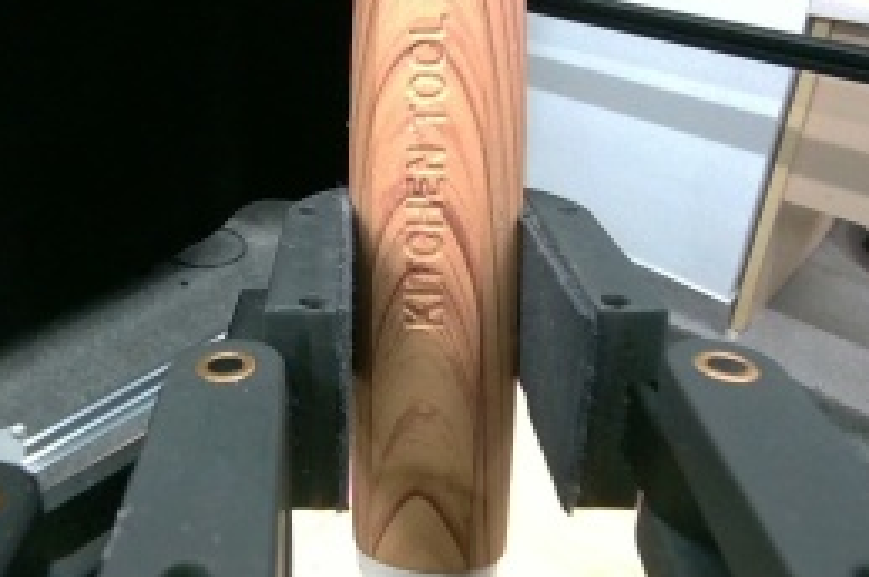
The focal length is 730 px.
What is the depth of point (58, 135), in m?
1.38
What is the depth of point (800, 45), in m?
0.96
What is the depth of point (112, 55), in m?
1.39
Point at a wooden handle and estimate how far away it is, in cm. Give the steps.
Location: (434, 119)
Edge pixels: (353, 201), (521, 201)
Size in the image = 521 − 353 = 168 px
Physical size ≈ 2.2 cm
Depth = focal length × physical size ÷ size in the image = 730 × 2.2 ÷ 168 = 9.6 cm
